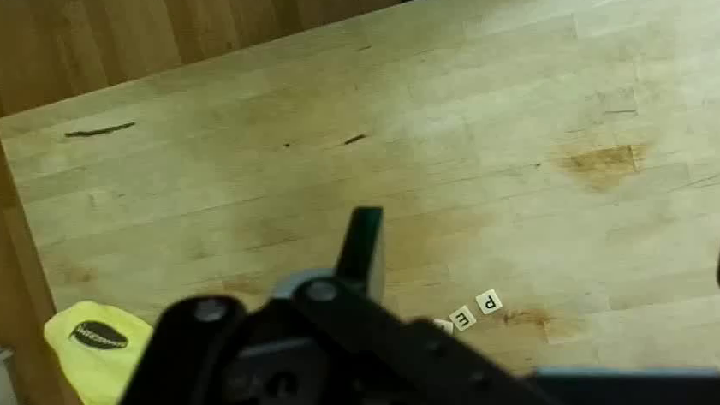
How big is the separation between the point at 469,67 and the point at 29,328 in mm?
1710

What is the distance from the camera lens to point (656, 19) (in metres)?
0.469

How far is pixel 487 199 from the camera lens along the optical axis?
54.5cm

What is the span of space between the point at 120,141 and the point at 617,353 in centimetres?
51.6

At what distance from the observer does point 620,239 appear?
20.25 inches

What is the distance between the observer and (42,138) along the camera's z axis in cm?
68.6

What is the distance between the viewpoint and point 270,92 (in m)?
0.592

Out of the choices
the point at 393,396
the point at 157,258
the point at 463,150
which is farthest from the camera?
the point at 157,258

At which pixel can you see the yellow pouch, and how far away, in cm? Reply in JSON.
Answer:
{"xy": [103, 359], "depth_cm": 72.5}

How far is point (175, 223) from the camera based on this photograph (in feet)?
2.146

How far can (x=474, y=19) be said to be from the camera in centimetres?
51.7

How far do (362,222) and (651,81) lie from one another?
41.8 cm

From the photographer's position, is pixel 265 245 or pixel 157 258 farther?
pixel 157 258

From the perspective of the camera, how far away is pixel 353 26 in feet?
1.817

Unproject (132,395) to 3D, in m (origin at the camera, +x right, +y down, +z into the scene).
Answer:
(-0.032, 0.027, 0.095)

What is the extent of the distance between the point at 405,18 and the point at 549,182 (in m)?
0.189

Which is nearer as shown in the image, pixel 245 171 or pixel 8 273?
pixel 245 171

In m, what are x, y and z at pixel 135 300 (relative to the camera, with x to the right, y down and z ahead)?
(-0.230, 0.100, 0.691)
